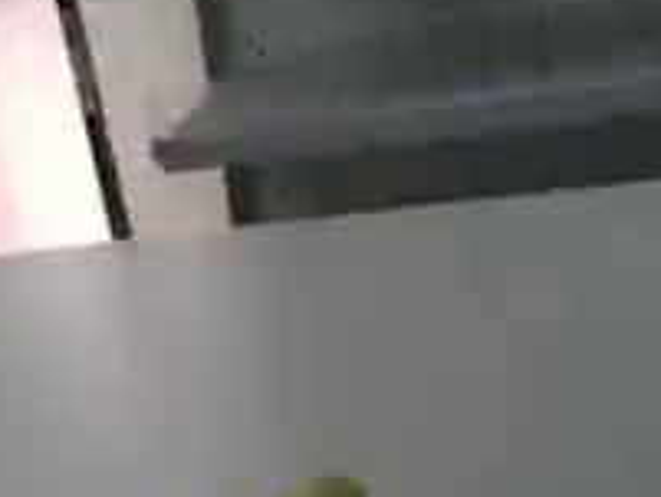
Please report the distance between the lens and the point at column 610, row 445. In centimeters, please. Its depth is about 35.0 centimeters.
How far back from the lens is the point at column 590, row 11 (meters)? Around 1.394 meters.
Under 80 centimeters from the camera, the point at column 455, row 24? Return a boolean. false
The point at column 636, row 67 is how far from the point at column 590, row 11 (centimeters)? Around 27.3 centimeters.
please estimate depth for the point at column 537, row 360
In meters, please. Approximately 0.415 meters.
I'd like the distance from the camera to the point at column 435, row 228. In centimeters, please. Estimated at 57.8 centimeters.
